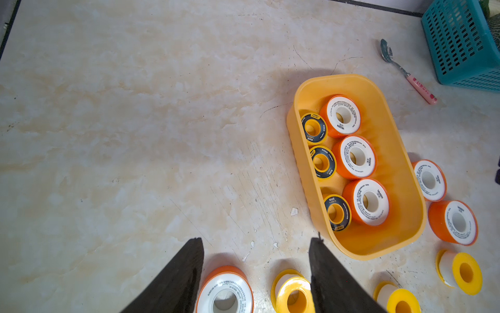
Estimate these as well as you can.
the roll @ (452, 218) depth from viewpoint:
305 millimetres
the roll @ (452, 218) left-right relation to gripper:
Right
